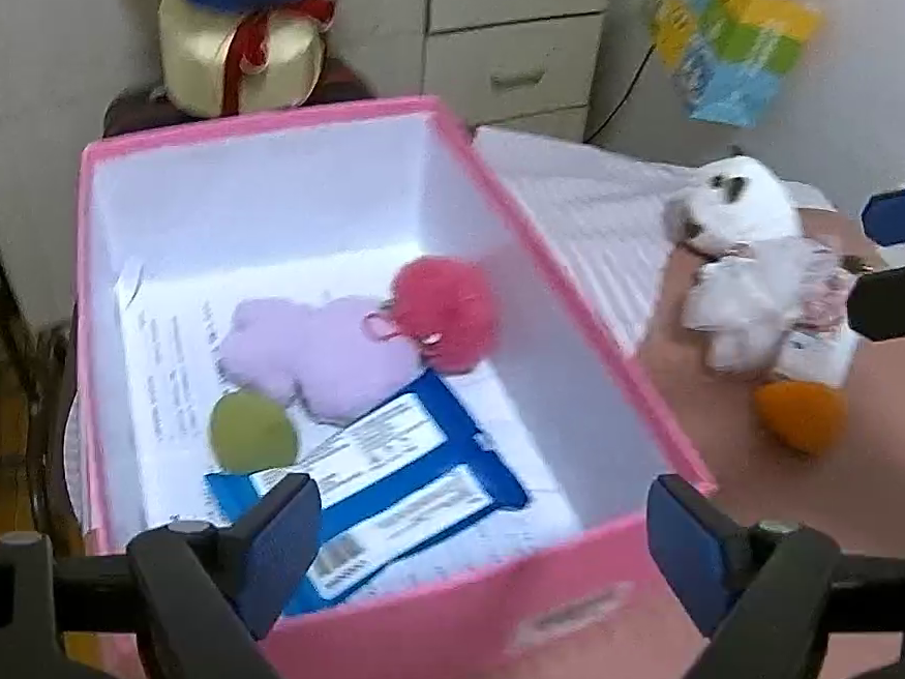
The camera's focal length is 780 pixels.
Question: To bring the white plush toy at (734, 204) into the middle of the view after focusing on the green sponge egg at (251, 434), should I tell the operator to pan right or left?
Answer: Right

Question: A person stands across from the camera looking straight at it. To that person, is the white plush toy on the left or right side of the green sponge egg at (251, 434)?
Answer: Left

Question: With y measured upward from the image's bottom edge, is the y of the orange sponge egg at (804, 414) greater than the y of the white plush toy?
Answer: No

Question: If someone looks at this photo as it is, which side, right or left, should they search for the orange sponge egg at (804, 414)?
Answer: Right

